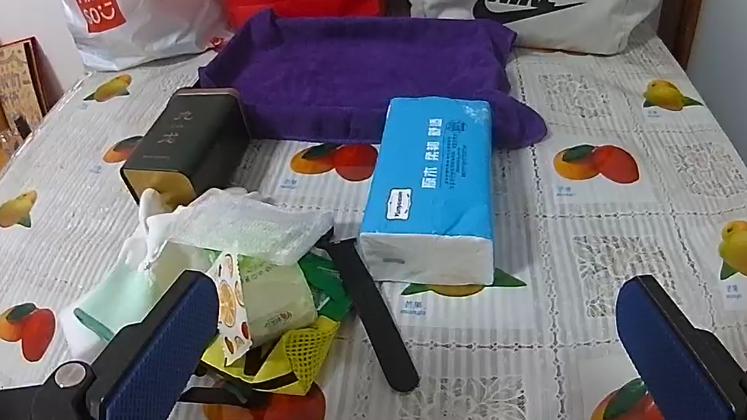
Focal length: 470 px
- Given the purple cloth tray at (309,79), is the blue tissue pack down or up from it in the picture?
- down
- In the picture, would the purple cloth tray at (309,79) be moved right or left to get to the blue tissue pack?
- right
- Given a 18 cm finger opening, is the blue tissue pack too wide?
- no
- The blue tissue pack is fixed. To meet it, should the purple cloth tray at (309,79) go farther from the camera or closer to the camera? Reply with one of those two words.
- closer
